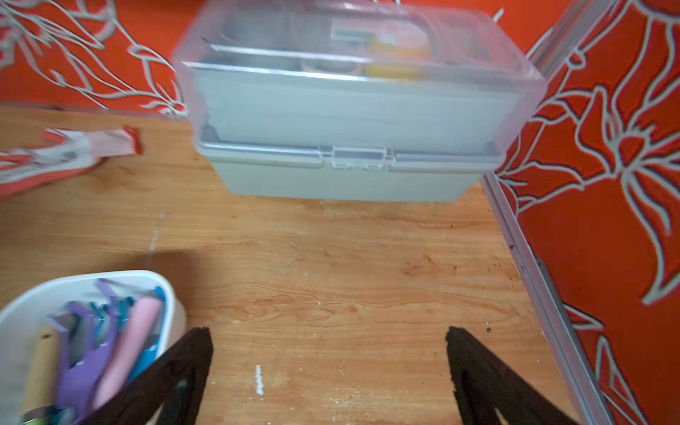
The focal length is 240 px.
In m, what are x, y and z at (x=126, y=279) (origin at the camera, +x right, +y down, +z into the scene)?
(-0.231, 0.076, 0.266)

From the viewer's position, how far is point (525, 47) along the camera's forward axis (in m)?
0.416

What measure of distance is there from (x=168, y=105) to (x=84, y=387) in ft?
1.554

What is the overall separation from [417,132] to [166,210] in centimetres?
39.8

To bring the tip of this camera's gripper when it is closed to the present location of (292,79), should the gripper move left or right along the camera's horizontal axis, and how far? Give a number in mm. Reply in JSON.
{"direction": "left", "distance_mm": 46}

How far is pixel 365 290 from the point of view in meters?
0.340

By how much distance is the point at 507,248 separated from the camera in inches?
15.61

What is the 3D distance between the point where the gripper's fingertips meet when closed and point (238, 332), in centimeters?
25.4

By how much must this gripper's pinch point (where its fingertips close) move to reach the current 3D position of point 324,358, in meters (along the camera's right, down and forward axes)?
(-0.011, 0.121, 0.196)

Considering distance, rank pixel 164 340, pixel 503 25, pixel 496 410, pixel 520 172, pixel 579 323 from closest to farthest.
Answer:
pixel 496 410 < pixel 164 340 < pixel 579 323 < pixel 503 25 < pixel 520 172

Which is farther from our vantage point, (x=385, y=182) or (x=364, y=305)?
(x=385, y=182)

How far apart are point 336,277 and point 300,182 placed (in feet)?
0.470

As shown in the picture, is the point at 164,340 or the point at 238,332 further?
the point at 238,332

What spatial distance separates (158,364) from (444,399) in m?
0.322

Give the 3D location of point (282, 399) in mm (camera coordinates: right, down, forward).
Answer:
(-56, 201, 267)

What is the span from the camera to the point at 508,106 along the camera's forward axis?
280mm

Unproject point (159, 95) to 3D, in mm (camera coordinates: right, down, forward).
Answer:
(-359, -216, 495)

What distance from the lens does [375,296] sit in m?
0.336

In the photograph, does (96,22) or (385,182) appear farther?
(96,22)

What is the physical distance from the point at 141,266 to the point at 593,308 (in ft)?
2.134

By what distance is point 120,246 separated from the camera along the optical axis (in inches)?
13.54

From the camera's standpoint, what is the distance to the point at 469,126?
0.305m

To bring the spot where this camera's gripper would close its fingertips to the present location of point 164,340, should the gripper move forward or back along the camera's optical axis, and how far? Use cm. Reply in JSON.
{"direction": "forward", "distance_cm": 13.9}

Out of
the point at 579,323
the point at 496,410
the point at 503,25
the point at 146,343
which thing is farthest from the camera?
the point at 503,25

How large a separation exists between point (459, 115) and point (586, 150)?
24.0 centimetres

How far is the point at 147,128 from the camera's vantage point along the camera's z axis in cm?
48.1

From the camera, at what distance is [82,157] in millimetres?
408
